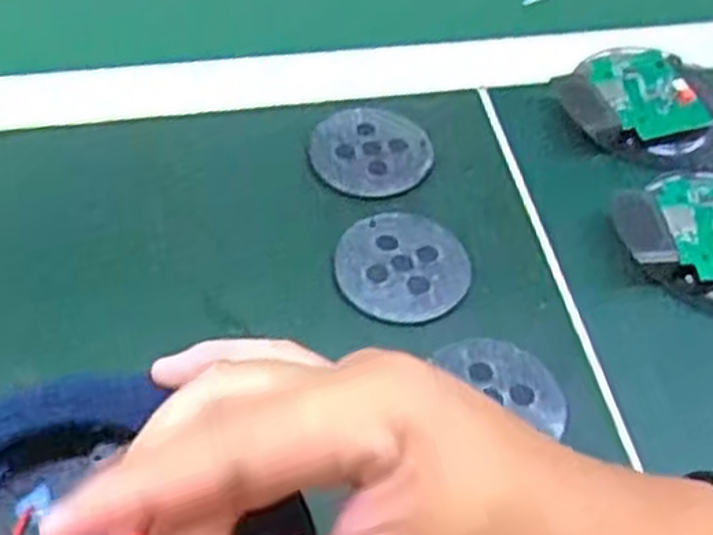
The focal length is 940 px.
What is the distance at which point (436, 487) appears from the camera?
0.719 feet

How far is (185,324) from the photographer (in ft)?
1.368

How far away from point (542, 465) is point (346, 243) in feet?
0.700

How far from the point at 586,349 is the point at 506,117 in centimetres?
13.9

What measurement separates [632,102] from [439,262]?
0.142 metres

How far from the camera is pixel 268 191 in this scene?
0.463 m

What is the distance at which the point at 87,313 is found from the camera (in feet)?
1.383

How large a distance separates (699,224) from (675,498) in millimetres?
214

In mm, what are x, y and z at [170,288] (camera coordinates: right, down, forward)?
(-86, 10, 432)

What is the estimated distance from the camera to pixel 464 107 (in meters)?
0.504

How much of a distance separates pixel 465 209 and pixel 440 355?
3.38 inches

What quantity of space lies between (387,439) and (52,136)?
1.084 feet

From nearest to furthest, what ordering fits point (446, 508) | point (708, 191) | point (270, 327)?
point (446, 508) < point (270, 327) < point (708, 191)

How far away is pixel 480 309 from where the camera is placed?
422mm

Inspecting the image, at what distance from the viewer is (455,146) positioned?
0.485 meters

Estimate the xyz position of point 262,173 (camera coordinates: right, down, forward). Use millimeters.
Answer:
(-47, -47, 470)

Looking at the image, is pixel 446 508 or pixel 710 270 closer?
pixel 446 508

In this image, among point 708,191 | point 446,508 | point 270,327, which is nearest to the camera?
point 446,508

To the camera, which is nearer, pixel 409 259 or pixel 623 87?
pixel 409 259

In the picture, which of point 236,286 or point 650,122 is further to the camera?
point 650,122

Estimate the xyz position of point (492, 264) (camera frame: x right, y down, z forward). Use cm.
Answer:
(6.3, -0.2, 43.7)

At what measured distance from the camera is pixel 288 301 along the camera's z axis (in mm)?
422

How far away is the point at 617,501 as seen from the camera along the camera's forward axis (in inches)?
9.93
